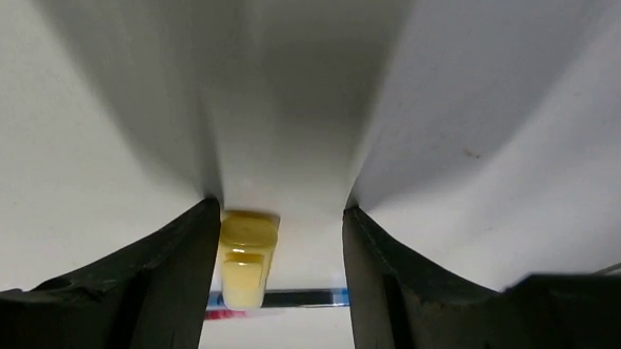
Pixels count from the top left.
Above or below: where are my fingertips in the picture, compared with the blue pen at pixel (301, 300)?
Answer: above
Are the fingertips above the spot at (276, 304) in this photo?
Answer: yes
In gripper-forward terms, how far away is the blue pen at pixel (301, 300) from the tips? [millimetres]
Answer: 17 millimetres
